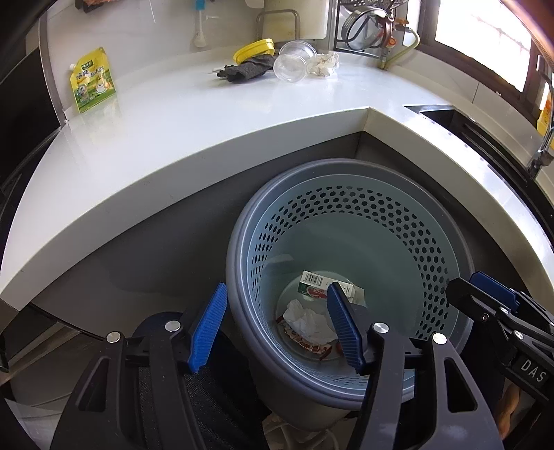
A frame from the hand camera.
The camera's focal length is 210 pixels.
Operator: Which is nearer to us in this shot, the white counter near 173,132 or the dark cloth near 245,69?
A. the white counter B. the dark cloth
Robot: A
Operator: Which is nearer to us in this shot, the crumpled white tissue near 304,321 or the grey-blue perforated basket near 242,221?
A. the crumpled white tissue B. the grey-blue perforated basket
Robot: B
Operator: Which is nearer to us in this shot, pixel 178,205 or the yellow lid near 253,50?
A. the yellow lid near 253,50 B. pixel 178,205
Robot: B
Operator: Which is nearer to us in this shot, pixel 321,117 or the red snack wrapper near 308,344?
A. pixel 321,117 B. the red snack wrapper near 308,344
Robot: A
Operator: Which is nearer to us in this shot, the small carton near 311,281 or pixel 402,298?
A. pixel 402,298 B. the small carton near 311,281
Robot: A
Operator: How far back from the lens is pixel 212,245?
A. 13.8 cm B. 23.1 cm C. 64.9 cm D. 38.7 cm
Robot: B
